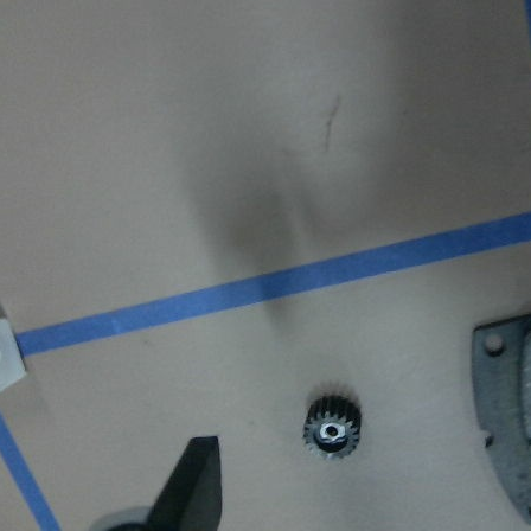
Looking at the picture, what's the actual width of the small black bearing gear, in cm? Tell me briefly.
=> The small black bearing gear is approximately 2.1 centimetres in width.
